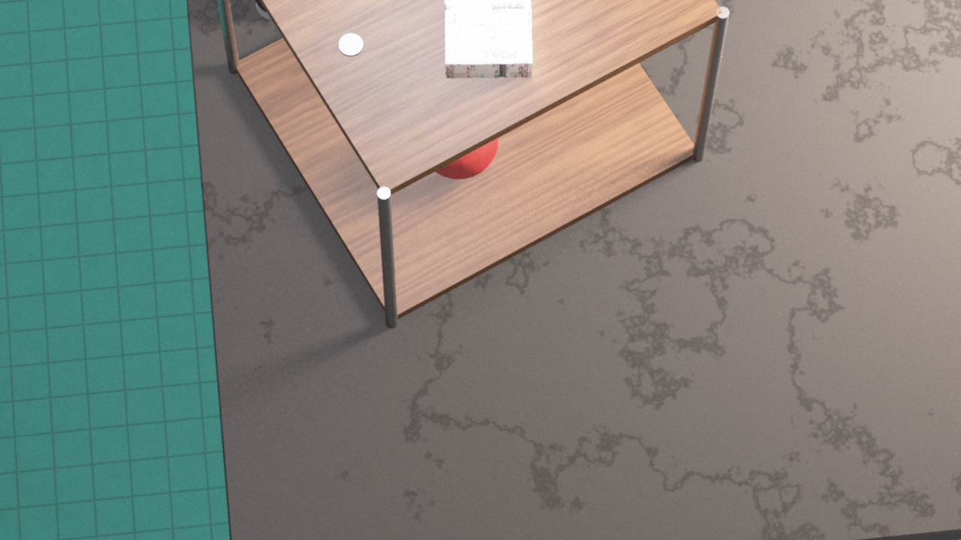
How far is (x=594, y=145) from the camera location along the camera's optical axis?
296.9cm

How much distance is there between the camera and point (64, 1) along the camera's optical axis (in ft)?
13.234

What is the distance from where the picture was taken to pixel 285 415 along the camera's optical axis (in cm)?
287.4

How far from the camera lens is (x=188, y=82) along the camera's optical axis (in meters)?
3.989

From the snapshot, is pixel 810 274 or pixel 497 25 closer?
pixel 497 25

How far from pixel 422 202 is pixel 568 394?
24.0 centimetres

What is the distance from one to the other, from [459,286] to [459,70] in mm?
335

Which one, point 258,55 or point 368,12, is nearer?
point 368,12

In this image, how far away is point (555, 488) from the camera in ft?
9.343

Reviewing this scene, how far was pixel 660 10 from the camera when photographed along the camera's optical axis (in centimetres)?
269.2

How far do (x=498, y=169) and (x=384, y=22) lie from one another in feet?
1.035

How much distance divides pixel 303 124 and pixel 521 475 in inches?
16.40

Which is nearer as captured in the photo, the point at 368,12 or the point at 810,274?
the point at 368,12

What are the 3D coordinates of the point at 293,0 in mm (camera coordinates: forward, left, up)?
(2694, 167, 240)

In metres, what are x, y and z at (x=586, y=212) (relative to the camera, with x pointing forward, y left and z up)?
(2.943, -0.103, 0.056)

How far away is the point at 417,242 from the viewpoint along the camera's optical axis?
2.929m

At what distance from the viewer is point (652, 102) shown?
2987 mm
